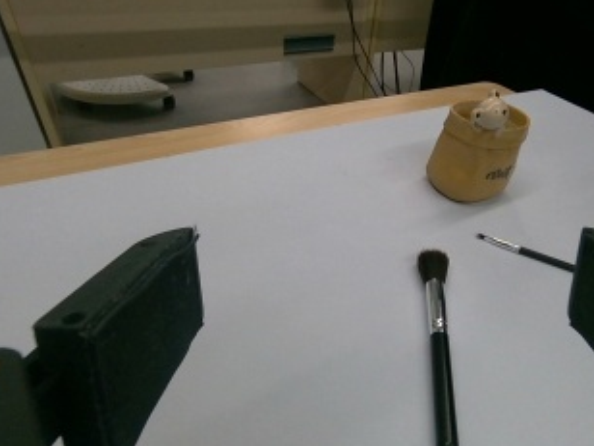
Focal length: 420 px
the surface at <10, 251> depth value: 12.8 in
distance from camera to the surface at <529, 423>: 8.8 in
lens-to-surface at <477, 311> distance: 11.4 in
depth reading for the surface at <442, 342>: 10.1 in
